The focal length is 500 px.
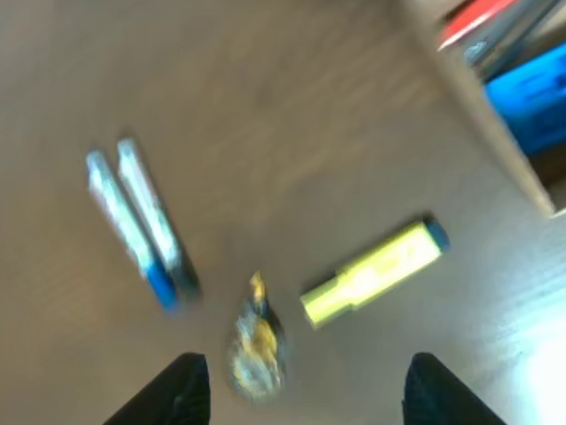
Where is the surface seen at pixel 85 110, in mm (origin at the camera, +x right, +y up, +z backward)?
(-171, 89, -438)

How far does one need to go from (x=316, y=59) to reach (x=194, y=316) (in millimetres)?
232

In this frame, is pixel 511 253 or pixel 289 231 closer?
pixel 511 253

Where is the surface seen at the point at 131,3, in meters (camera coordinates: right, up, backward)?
(-0.124, 0.171, -0.410)

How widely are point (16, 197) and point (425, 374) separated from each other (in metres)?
0.483

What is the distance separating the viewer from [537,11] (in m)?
0.302

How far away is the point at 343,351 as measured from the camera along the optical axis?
0.386 metres

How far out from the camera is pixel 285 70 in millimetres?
373

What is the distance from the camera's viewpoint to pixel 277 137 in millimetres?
382

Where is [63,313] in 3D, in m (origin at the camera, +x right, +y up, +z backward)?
(-0.204, -0.094, -0.474)

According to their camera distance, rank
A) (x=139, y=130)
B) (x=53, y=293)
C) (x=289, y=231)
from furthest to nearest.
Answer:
(x=53, y=293) → (x=139, y=130) → (x=289, y=231)

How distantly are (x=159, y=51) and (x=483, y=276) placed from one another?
304 mm

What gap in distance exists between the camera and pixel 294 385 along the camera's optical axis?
40.4 cm

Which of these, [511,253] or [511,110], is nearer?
[511,110]

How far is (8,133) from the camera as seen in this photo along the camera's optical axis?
0.470 metres

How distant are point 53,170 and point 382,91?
30.2 cm

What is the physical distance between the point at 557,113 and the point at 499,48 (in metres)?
0.058

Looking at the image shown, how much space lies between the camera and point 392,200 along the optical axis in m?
0.359

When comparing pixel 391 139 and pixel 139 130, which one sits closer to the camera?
pixel 391 139

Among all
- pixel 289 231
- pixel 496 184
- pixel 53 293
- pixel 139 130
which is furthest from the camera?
pixel 53 293

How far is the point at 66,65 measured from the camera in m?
0.438

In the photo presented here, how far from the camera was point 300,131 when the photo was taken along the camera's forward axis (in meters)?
0.375

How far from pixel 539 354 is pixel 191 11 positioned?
36.2cm
